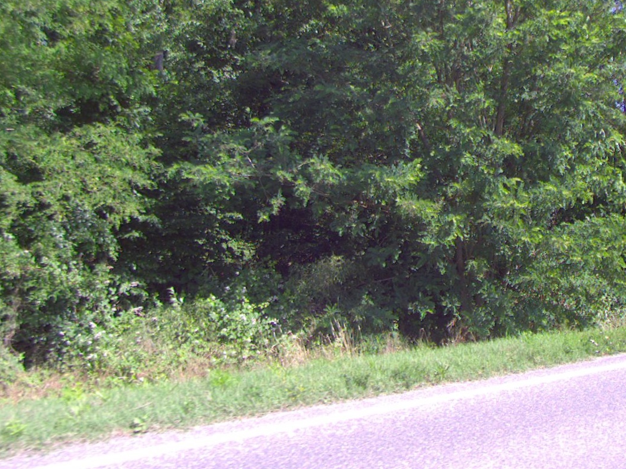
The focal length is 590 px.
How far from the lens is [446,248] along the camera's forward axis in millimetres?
10120

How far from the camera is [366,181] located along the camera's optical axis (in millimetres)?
8438

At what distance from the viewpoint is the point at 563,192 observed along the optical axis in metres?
8.41

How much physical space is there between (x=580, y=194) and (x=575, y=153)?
2.14 meters

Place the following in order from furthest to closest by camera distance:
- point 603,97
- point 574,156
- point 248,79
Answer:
point 248,79 > point 574,156 > point 603,97

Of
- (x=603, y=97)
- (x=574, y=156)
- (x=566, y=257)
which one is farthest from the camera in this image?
(x=574, y=156)

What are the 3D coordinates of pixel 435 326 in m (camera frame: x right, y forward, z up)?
(2.58, 12.28, -1.84)

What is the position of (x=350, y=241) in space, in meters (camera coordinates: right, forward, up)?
(0.82, 12.78, -0.13)

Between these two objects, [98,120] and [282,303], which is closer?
[98,120]

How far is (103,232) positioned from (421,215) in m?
4.91

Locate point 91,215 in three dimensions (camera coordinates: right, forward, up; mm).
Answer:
(-3429, 9322, 284)

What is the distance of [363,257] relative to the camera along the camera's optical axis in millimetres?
11486

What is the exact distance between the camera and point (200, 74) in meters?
14.5

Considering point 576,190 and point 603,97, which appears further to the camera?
point 603,97

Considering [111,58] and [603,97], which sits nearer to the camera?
[111,58]

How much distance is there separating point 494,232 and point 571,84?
2.46 meters

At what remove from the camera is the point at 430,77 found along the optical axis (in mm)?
11677

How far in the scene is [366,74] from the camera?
1057 cm

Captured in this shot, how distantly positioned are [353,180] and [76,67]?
14.9ft

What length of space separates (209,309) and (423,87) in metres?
4.94

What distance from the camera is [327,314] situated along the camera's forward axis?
10126 millimetres

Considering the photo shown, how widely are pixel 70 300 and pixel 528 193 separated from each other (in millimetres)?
7785

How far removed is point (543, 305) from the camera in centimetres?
1033
